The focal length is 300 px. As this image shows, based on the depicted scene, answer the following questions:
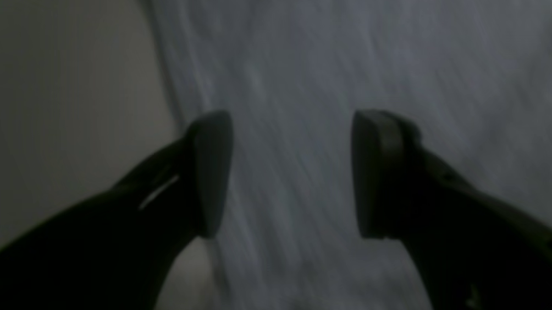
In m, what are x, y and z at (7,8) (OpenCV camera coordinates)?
(-0.219, -0.120, 0.254)

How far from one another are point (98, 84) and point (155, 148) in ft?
0.229

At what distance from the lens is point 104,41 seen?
23.3 centimetres

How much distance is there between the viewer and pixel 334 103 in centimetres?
19.3

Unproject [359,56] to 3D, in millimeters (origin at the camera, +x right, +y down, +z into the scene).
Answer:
(57, -67, 197)

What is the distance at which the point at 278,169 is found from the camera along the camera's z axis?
191 millimetres

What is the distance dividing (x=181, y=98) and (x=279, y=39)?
0.261ft

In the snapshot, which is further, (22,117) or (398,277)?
(22,117)

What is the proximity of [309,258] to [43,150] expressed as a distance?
19.8 cm

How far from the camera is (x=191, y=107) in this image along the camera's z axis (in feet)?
0.686

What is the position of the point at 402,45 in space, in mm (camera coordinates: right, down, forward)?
(86, -74, 193)

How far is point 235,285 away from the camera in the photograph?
18.1cm

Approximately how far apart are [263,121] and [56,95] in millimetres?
156

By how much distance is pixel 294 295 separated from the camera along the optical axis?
0.574ft

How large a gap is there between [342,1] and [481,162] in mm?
142

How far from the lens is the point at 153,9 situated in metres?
0.232

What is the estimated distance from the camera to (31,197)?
0.215 m

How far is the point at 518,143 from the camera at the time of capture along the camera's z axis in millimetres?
168

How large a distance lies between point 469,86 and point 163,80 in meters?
0.207
